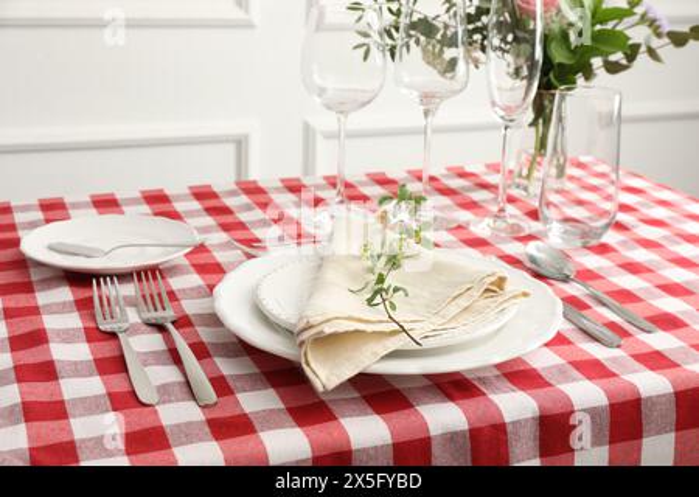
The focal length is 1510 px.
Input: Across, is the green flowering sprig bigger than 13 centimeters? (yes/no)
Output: no
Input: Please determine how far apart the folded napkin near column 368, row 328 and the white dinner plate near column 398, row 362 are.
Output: ~3.3 centimeters
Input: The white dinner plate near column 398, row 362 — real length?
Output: ~26.1 centimeters
